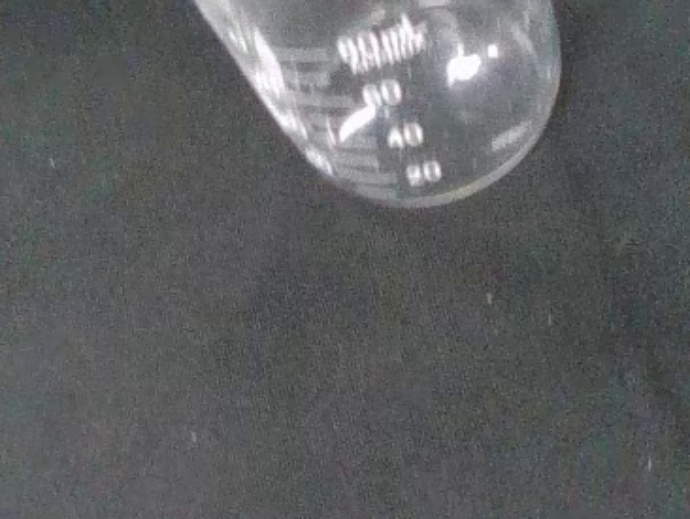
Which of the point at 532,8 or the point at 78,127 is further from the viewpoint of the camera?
the point at 78,127

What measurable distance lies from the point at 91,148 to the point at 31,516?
0.074 meters

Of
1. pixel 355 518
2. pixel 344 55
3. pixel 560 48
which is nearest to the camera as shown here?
pixel 344 55

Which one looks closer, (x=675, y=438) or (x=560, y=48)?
(x=675, y=438)

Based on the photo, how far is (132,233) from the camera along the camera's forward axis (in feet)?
0.726

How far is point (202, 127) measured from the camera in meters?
0.227

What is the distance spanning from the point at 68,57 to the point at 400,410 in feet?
0.364

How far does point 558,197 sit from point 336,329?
4.4 cm

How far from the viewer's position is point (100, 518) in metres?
0.199

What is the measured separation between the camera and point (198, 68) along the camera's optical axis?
0.233 metres

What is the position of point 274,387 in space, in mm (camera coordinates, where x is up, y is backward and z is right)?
(-22, -199, -12)

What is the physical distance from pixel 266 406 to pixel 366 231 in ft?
0.118

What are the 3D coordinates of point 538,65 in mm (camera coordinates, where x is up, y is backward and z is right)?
(32, -192, 32)

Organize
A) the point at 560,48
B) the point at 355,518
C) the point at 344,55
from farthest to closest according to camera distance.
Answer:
the point at 560,48
the point at 355,518
the point at 344,55

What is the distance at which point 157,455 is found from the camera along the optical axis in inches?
7.89

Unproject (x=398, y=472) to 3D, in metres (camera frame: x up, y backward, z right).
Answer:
(-0.034, -0.186, 0.009)

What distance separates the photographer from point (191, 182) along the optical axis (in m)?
0.222

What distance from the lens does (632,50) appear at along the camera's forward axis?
8.08 inches

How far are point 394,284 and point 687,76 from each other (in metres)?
0.062

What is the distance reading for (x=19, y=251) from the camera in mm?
228

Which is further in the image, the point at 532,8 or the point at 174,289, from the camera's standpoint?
the point at 174,289

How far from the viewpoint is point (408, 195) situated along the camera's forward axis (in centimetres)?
20.0

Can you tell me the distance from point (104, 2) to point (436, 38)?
0.355 feet
